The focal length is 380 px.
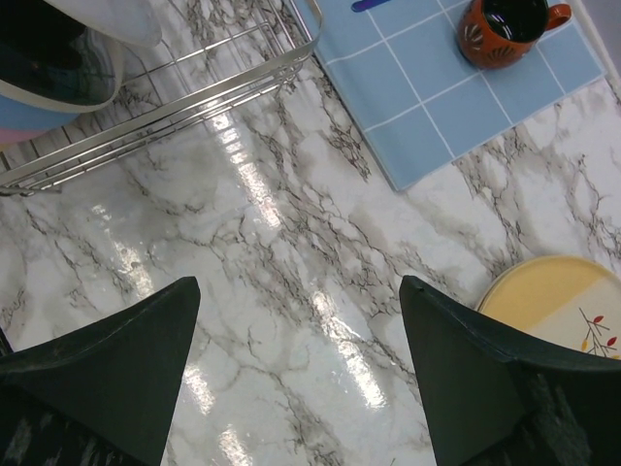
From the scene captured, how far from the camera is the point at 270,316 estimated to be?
380 millimetres

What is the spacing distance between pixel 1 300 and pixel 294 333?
27.7 centimetres

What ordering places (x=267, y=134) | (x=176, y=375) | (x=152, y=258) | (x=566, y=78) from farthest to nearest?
(x=566, y=78)
(x=267, y=134)
(x=152, y=258)
(x=176, y=375)

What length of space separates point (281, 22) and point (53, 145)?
26.6cm

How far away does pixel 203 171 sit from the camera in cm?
38.6

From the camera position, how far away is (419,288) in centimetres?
12.7

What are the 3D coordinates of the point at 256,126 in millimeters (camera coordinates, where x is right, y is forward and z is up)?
(-59, 397, 113)

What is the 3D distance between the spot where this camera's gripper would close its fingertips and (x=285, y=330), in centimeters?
24.5

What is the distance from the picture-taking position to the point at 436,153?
41.7cm

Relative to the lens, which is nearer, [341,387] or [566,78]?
[341,387]

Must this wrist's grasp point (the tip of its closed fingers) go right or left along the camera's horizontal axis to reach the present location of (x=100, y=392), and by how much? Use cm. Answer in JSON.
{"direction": "left", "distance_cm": 4.1}

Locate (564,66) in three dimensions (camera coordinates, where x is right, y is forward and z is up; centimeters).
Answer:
(29.9, 44.8, 20.1)

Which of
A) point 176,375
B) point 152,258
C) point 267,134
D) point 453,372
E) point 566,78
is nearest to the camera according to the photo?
point 453,372

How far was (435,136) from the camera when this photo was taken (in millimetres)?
419

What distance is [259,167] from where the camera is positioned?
39.3cm

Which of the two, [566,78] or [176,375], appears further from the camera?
[566,78]

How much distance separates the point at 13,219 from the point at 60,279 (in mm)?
73

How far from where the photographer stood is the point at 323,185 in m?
0.400

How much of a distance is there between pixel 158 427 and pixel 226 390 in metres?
0.276

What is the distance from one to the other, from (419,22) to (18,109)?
1.306ft

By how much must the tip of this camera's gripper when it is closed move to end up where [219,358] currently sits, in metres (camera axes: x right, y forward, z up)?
(-0.085, 0.222, -0.101)

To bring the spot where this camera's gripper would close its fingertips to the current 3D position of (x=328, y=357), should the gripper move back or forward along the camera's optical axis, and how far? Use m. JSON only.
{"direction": "forward", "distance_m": 0.234}

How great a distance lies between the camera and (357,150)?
16.06 inches

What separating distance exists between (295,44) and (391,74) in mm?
110

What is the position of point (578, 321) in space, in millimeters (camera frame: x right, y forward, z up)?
(292, 415, -95)

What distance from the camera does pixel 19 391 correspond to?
0.061 m

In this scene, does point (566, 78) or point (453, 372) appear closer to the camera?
point (453, 372)
